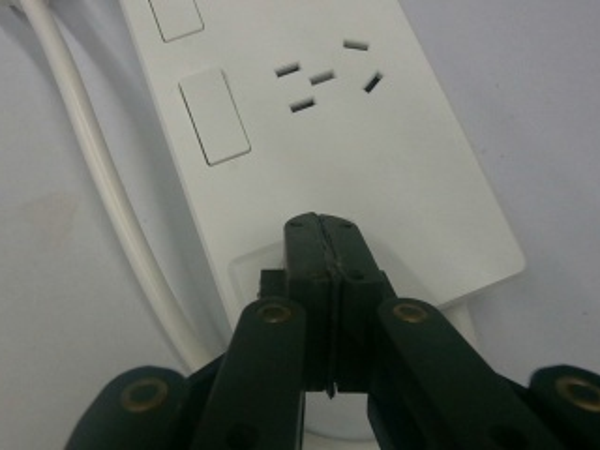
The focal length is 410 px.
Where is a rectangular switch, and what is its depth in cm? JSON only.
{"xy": [205, 89], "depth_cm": 12.5}
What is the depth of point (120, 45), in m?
0.156
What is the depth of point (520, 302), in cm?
13.6
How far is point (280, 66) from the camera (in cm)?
12.7
